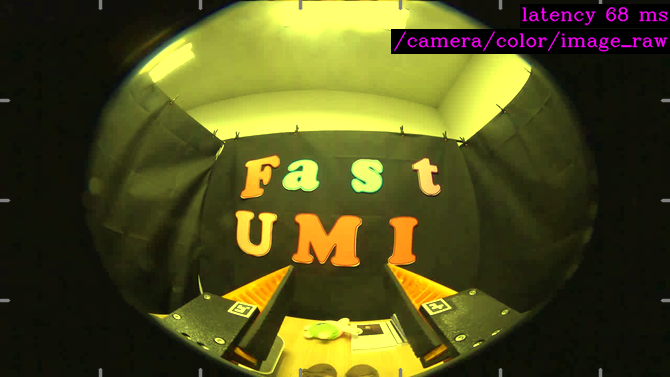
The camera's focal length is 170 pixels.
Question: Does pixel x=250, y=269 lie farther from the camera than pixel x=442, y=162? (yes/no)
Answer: no

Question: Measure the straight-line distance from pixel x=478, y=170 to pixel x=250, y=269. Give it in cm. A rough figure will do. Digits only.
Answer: 167

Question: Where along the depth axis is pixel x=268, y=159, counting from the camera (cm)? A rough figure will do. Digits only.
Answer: 112

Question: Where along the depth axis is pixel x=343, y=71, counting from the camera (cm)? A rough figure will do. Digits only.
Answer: 166

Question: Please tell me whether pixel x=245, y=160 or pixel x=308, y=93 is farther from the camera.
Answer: pixel x=308, y=93

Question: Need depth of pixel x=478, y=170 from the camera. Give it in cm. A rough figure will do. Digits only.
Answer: 92

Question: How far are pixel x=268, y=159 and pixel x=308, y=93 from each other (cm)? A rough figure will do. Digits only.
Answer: 160

